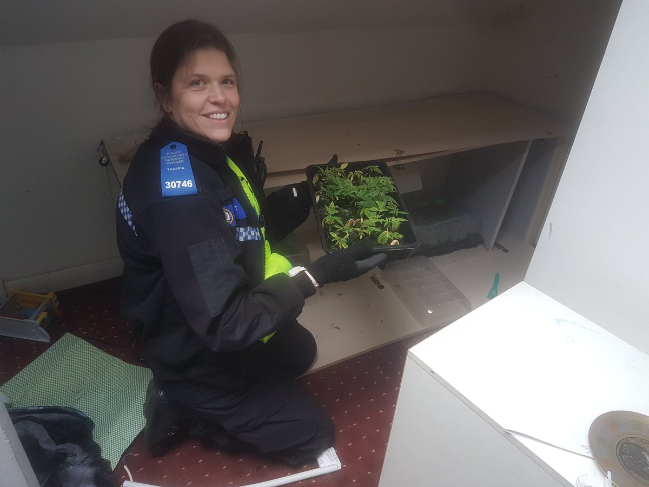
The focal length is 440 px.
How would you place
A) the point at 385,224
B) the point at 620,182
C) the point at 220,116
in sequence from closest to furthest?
the point at 620,182 < the point at 220,116 < the point at 385,224

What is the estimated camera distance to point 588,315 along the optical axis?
0.82 metres

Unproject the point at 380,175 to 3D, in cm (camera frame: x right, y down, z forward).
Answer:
(20, -24, 157)

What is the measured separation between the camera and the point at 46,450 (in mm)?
1223

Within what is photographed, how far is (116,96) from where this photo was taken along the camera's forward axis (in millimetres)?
1605

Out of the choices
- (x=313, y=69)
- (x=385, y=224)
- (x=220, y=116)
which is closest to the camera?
(x=220, y=116)

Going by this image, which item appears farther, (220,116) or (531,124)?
(531,124)

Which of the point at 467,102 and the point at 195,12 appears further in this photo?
the point at 467,102

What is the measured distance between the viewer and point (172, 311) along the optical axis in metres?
1.11

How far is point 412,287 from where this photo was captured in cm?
205

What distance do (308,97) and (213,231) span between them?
3.91 ft

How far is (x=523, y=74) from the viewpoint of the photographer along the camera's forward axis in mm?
2172

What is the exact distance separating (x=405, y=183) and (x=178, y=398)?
1.24 m

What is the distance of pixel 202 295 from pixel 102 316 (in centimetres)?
113

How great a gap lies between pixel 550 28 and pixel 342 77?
0.98 m

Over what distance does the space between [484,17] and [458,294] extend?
132 centimetres

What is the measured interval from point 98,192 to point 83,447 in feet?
3.14

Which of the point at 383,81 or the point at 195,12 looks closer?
the point at 195,12

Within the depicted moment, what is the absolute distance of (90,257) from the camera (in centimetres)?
194

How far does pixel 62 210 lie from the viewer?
69.7 inches

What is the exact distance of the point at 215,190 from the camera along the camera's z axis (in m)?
1.02

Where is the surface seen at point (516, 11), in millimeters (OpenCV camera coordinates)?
(910, -1097, 2080)

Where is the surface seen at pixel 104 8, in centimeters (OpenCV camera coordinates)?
(-66, -71, 133)
